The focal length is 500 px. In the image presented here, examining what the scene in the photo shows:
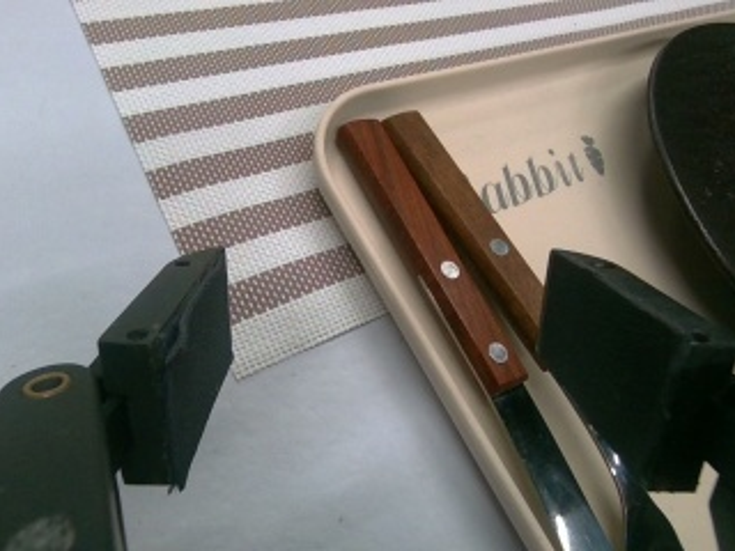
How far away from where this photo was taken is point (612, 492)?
147mm

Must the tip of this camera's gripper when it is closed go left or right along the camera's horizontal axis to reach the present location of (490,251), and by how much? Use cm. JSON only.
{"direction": "right", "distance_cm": 3.5}

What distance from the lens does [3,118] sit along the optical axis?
0.14 m

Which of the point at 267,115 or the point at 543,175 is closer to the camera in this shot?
the point at 267,115

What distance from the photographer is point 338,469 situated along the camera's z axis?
0.13 meters

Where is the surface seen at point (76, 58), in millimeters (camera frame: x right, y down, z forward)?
(-98, -73, 161)

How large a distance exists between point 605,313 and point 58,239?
0.440 feet

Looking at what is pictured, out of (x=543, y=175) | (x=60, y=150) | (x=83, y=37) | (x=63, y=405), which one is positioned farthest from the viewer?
(x=543, y=175)

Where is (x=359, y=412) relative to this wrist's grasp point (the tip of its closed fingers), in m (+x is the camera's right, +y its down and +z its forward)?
(-0.005, 0.035, 0.024)

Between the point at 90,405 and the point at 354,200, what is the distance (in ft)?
0.39

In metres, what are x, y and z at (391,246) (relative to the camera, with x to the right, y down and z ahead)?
(0.008, -0.009, 0.162)

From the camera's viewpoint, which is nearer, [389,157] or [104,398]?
[104,398]

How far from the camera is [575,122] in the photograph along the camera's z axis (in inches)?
8.69

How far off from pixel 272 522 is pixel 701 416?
0.299ft

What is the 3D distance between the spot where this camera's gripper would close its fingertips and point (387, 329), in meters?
0.04

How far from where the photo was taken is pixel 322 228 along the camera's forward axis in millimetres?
160

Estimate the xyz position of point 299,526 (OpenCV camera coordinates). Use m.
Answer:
(-0.016, 0.060, 0.118)

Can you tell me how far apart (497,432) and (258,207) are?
97mm

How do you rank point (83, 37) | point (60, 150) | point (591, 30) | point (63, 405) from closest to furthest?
point (63, 405)
point (60, 150)
point (83, 37)
point (591, 30)

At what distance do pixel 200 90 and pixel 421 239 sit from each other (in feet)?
0.31

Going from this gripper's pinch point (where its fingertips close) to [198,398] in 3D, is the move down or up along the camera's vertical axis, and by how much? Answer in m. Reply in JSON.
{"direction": "down", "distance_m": 0.018}

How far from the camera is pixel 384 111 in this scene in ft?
0.61

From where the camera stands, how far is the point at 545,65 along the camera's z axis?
225 millimetres

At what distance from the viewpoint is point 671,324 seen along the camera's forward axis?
7.3cm

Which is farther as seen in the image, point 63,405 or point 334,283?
point 334,283

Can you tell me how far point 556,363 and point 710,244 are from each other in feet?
0.35

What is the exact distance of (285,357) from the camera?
0.14m
